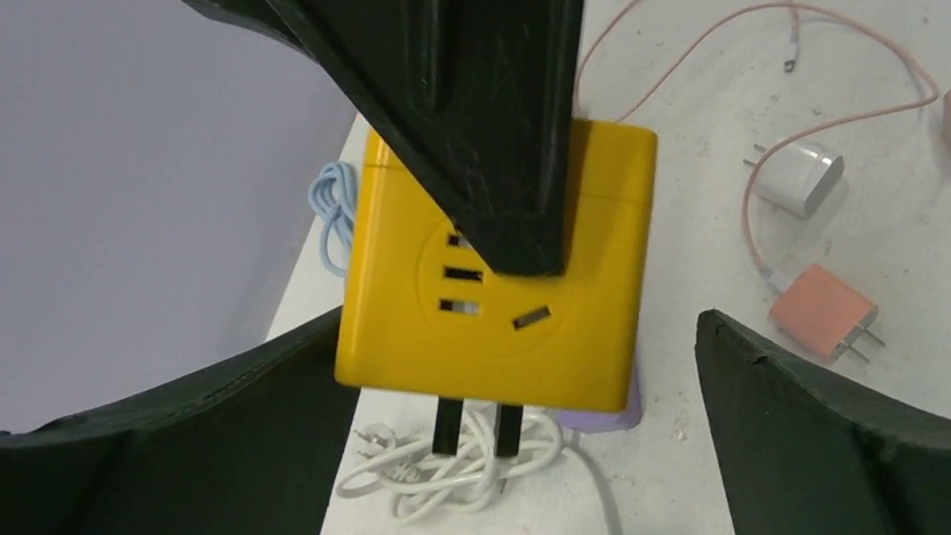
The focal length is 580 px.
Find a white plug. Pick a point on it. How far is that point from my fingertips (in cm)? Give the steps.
Where the fingertips would meet: at (530, 321), depth ≈ 14.9 cm
White plug: at (802, 171), depth ≈ 36.4 cm
Forward = object depth - fingertip depth = 36.4 - 14.9 = 21.5 cm
Right of the fingertips ≈ 16.5 cm
Down from the fingertips ≈ -7.0 cm
Distance = sqrt(forward^2 + right^2 + down^2) = sqrt(21.5^2 + 16.5^2 + (-7.0)^2) = 28.0 cm
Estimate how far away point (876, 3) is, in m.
0.409
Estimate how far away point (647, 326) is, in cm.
40.9
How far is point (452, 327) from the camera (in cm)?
10.9
